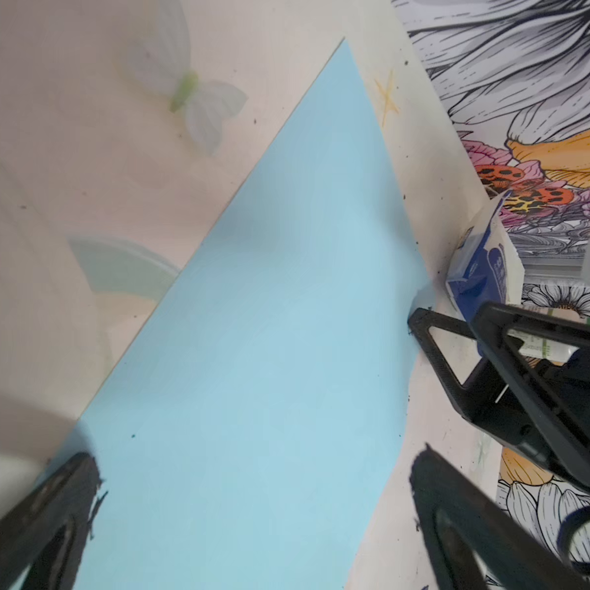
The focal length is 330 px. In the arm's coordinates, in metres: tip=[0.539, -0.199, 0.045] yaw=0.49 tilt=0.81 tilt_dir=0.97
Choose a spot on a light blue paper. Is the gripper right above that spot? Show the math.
Light blue paper: at (241, 428)
Going straight down, the gripper lands at: (192, 423)
Gap right in the picture ≈ 0.023 m
Gap up in the picture ≈ -0.011 m
Picture right, in the arm's axes = (cos(yaw), sin(yaw)) = (cos(0.49), sin(0.49)) = (0.882, 0.471)
Picture up, in the arm's axes = (-sin(yaw), cos(yaw)) = (-0.471, 0.882)
Move = gap right * picture right + gap up * picture up = 0.023 * (0.882, 0.471) + (-0.011) * (-0.471, 0.882) = (0.025, 0.001) m
New position = tip + move = (0.539, -0.199) + (0.025, 0.001) = (0.564, -0.198) m
Distance to move = sqrt(0.025^2 + 0.001^2) = 0.025 m
Lined up (within 0.02 m)? 0.025 >= 0.02, so no
